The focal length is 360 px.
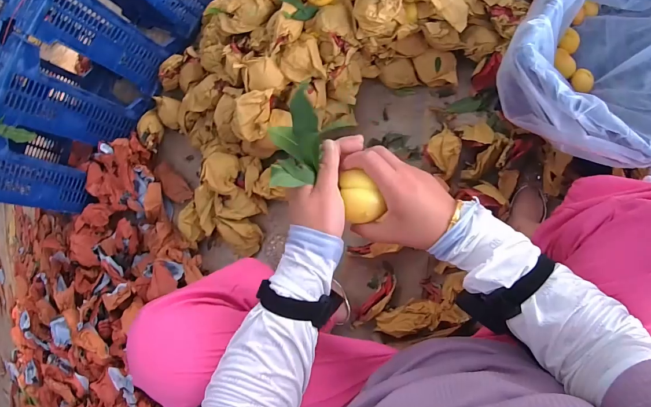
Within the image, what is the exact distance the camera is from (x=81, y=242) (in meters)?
0.801

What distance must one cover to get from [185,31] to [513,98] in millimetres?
868

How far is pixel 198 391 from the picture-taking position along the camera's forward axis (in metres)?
0.357

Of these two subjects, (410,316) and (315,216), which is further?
(410,316)

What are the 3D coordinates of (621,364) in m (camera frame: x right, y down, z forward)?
(0.241, 0.140, 0.197)

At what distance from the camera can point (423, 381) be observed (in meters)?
0.320

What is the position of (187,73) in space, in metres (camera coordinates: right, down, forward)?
(-0.370, -0.331, 0.835)

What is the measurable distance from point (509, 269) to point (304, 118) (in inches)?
9.69

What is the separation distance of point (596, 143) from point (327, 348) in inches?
20.66

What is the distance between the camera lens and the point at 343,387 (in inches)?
15.74

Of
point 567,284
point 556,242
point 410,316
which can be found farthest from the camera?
point 410,316

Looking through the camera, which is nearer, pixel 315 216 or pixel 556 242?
pixel 315 216

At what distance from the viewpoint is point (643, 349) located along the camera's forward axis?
19.3 cm

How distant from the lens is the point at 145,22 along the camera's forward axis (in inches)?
38.16

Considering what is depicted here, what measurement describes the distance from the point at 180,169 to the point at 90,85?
21.30 inches

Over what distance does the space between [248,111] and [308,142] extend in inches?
13.91

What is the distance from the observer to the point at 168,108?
82.3 cm

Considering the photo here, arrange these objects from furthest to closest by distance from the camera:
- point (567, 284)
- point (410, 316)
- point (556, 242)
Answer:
point (410, 316)
point (556, 242)
point (567, 284)

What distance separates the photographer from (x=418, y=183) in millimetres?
347

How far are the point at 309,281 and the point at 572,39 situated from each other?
2.470ft

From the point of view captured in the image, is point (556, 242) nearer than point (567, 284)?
No

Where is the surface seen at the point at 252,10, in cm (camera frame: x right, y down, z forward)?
(-16.3, -38.7, 64.0)

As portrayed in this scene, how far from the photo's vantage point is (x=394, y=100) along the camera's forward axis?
768 millimetres
